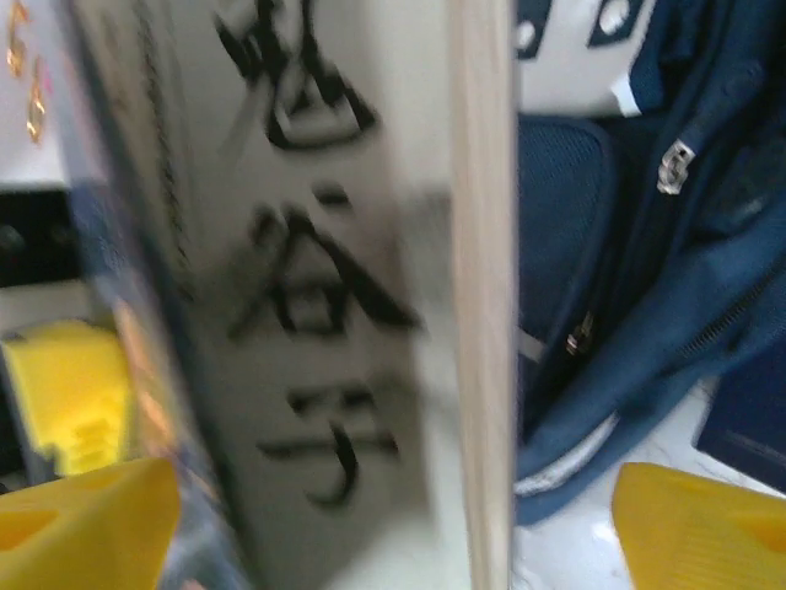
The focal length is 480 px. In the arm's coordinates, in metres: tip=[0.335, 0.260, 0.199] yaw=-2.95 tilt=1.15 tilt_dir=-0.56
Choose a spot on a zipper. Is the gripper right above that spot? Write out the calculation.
Zipper: pixel (730, 97)
Where the gripper would land: (785, 455)
Offset right in the picture ~ 0.022 m (as if seen from straight overhead; perspective puts the point's pixel left of the landing spot)
Offset up in the picture ~ 0.120 m
Picture right, in the arm's axes = (cos(yaw), sin(yaw)) = (cos(-2.95), sin(-2.95)) = (-0.982, -0.190)
Picture up, in the arm's axes = (-sin(yaw), cos(yaw)) = (0.190, -0.982)
Move = offset right * picture right + offset up * picture up = 0.022 * (-0.982, -0.190) + 0.120 * (0.190, -0.982) = (0.001, -0.122) m
Target = tip + move = (0.335, 0.260) + (0.001, -0.122) = (0.336, 0.138) m
Distance to move = sqrt(0.001**2 + (-0.122)**2) = 0.122 m
Lined up (within 0.02 m)? 0.122 >= 0.02, so no
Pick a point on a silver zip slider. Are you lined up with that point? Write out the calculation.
Silver zip slider: pixel (672, 172)
Where the gripper would land: (785, 455)
Offset right in the picture ~ 0.001 m
Offset up in the picture ~ 0.102 m
Picture right, in the arm's axes = (cos(yaw), sin(yaw)) = (cos(-2.95), sin(-2.95)) = (-0.982, -0.190)
Picture up, in the arm's axes = (-sin(yaw), cos(yaw)) = (0.190, -0.982)
Move = offset right * picture right + offset up * picture up = 0.001 * (-0.982, -0.190) + 0.102 * (0.190, -0.982) = (0.018, -0.100) m
Target = tip + move = (0.335, 0.260) + (0.018, -0.100) = (0.353, 0.160) m
Distance to move = sqrt(0.018**2 + (-0.100)**2) = 0.102 m
Lined up (within 0.02 m)? 0.102 >= 0.02, so no
